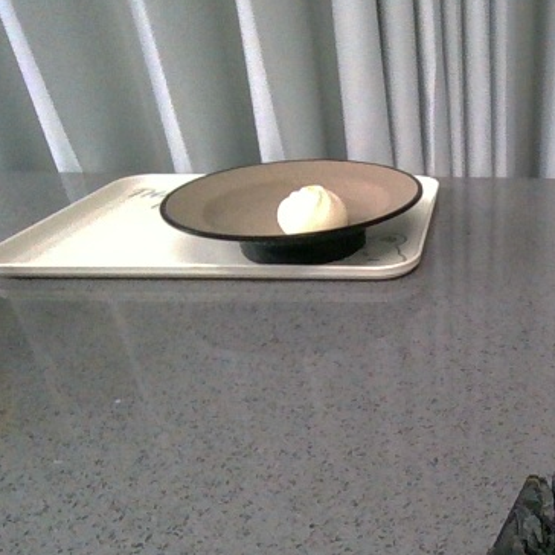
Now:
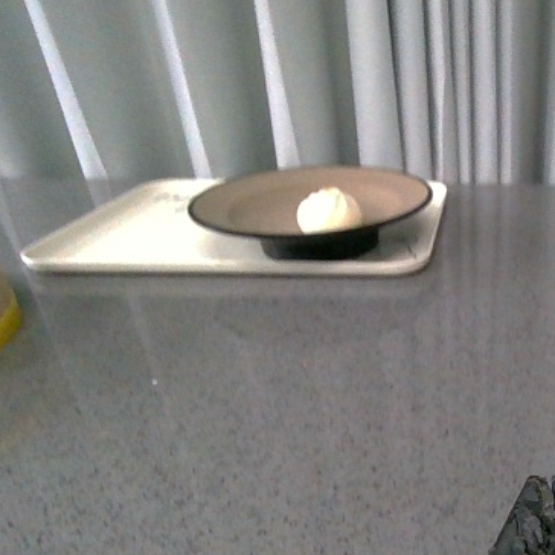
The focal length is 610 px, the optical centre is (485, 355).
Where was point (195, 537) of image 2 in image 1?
out of view
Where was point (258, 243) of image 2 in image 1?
[236, 244]
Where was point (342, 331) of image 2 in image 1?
[324, 342]
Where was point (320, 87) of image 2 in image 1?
[305, 77]
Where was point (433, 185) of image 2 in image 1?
[424, 180]
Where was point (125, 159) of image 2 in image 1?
[101, 151]
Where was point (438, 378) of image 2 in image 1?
[427, 396]
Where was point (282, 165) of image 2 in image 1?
[266, 158]
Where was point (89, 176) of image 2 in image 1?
[62, 169]
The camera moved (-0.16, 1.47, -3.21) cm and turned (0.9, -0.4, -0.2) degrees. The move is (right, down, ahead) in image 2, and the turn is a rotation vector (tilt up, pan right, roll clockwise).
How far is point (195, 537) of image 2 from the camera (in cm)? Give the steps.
In image 1: out of view, so can't triangulate
Depth ≈ 28.1 cm
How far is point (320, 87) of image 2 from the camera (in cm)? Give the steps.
In image 1: (305, 77)
Lens distortion: small
With the camera's turn undone = (305, 77) rotated by (-0.9, 0.4, 0.2) degrees = (312, 88)
Parallax in x = 312 - 320 = -8 px, too small to triangulate
Depth ≈ 76.0 cm
